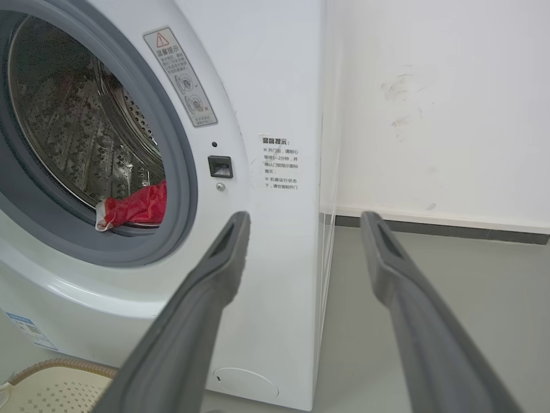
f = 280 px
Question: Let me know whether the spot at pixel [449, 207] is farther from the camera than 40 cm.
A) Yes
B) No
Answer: A)

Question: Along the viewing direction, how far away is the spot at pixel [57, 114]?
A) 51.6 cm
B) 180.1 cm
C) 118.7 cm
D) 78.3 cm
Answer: A)

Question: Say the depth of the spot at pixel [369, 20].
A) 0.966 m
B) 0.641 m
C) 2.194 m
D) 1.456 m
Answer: B)

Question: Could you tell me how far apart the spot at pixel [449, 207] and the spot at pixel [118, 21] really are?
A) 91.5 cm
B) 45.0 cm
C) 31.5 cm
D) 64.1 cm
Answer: A)

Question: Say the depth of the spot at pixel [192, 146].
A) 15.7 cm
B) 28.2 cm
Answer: B)

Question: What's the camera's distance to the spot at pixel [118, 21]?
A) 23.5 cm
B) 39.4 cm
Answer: A)

